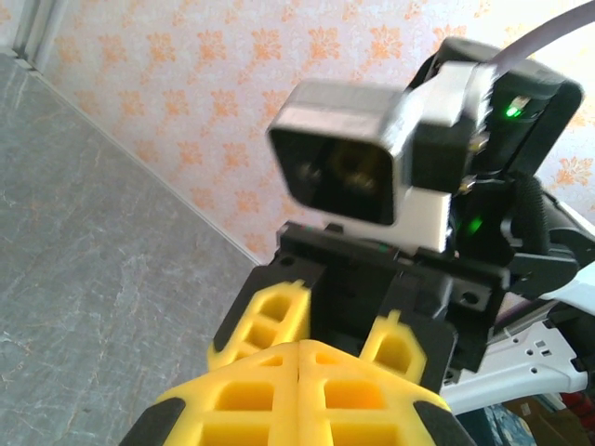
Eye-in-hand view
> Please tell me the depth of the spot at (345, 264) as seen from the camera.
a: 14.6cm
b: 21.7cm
a: 14.6cm
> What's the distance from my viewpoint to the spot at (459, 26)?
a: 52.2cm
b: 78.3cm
a: 52.2cm
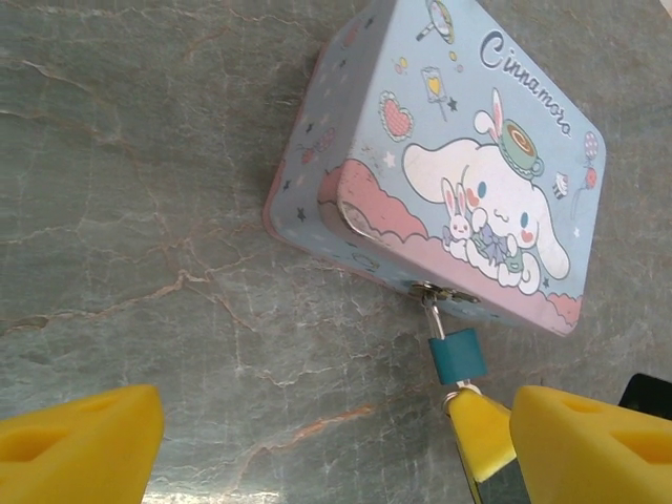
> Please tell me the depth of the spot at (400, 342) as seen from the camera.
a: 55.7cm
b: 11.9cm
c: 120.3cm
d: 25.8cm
d: 25.8cm
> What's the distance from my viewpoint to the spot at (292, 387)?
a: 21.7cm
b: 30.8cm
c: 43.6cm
a: 21.7cm
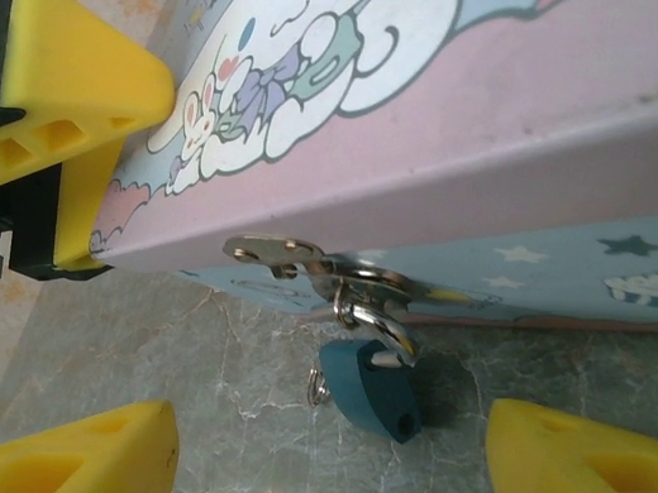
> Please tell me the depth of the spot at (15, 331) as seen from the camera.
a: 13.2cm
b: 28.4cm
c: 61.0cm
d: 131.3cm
c: 61.0cm
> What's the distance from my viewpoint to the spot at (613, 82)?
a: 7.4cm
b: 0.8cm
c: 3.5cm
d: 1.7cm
c: 3.5cm
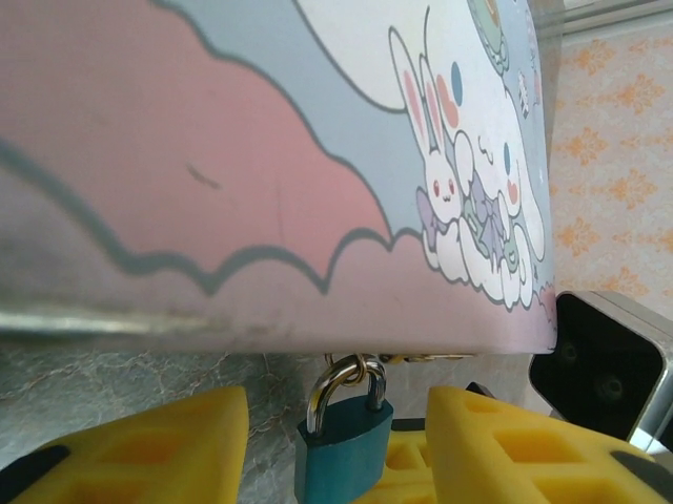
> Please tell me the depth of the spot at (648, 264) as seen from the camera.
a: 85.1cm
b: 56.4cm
b: 56.4cm
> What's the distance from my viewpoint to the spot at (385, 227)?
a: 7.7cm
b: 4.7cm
a: 7.7cm
